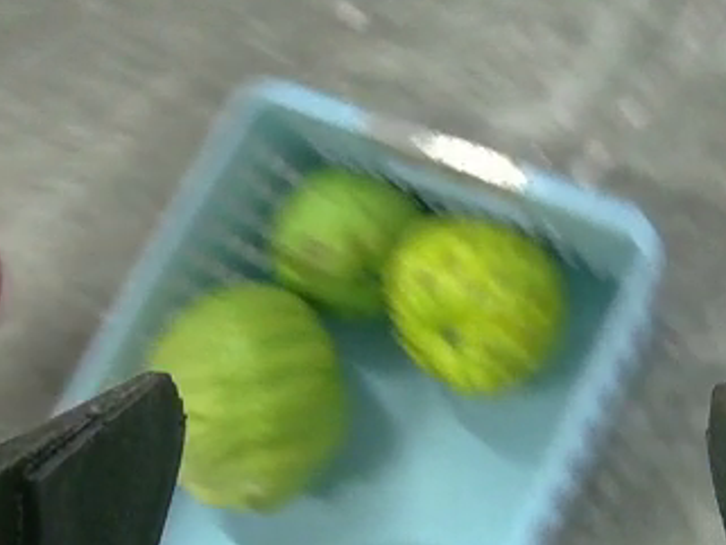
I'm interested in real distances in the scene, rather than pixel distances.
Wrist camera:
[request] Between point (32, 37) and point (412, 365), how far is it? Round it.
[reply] Estimated: 0.37 m.
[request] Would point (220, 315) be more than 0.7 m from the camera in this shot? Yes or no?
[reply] No.
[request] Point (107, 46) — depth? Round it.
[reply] It's 0.59 m away.
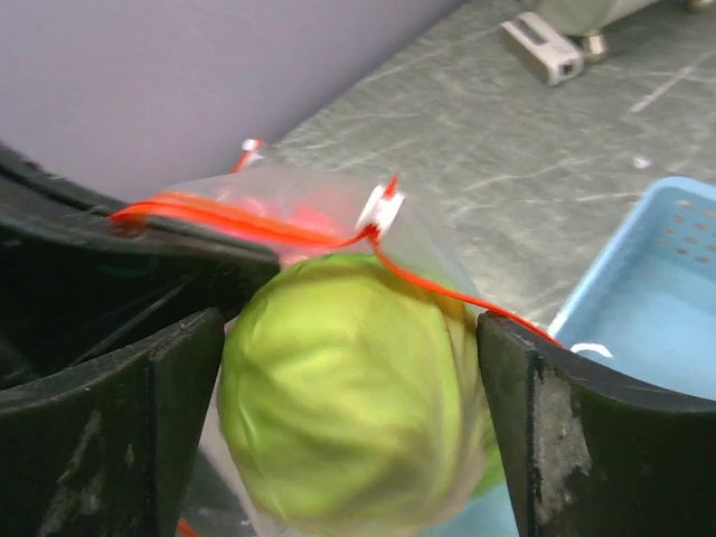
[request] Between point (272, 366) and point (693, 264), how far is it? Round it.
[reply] Estimated: 0.35 m.
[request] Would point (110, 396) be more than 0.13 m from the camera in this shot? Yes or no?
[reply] No.
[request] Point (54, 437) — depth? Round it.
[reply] It's 0.07 m away.
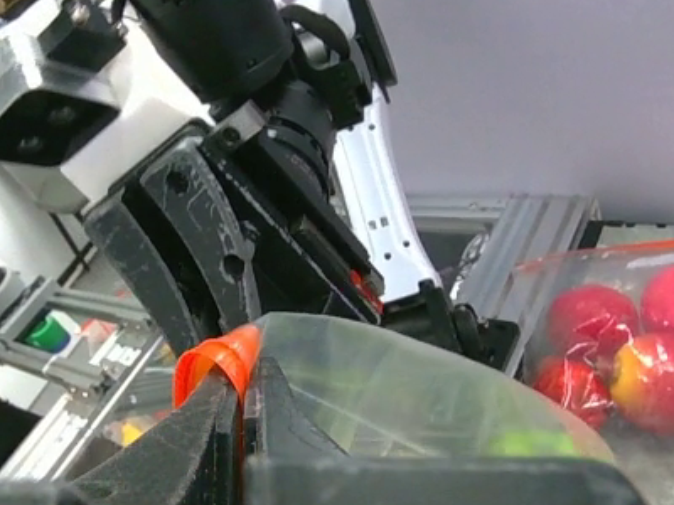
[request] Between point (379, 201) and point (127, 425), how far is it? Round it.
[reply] Estimated: 0.49 m.
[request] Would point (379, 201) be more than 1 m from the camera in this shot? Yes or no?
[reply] No.
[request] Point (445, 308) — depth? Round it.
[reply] It's 0.52 m away.
